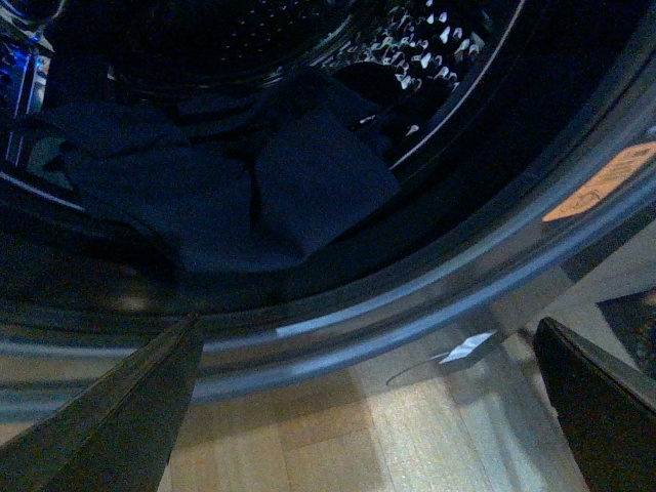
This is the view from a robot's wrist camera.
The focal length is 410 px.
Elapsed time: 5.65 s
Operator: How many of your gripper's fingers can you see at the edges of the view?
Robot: I can see two gripper fingers.
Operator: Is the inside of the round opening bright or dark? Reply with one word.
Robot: Dark
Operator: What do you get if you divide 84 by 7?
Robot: It's 12
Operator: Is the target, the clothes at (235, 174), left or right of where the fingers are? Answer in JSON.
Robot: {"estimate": "left"}
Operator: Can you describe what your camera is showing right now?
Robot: I'm looking into a round opening with a shiny metal drum inside, like a front-loading washer or dryer, and some dark blue fabric lies in it. A wooden floor is visible below the rim, and two dark gripper fingers reach in from the lower corners.
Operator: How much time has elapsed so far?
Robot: 5.65 seconds
